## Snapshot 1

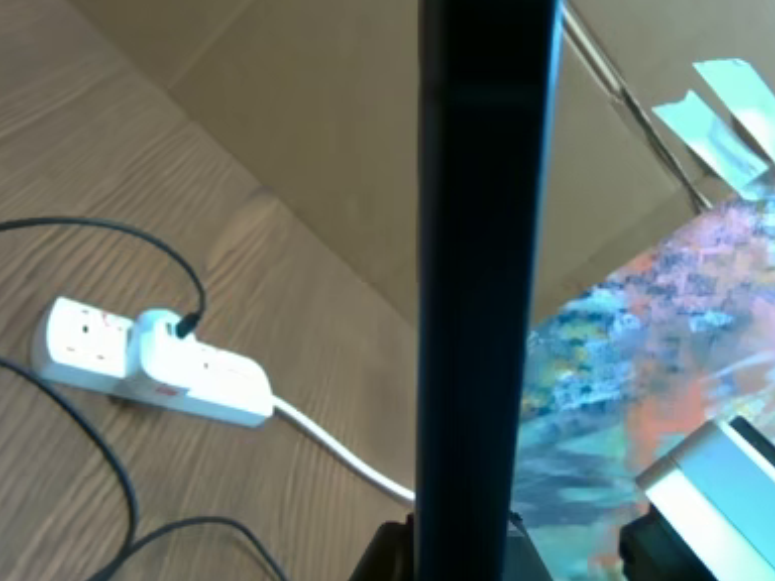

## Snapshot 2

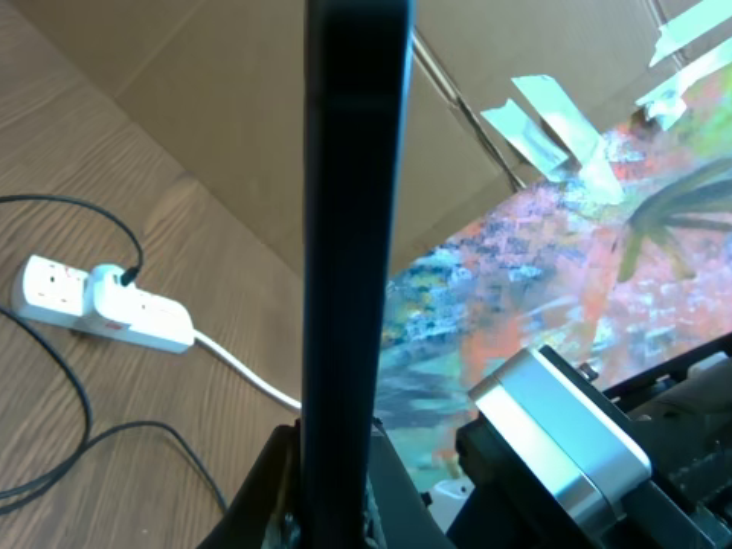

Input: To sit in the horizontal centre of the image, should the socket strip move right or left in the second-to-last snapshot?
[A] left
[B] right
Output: B
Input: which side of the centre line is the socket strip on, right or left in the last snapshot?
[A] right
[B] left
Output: B
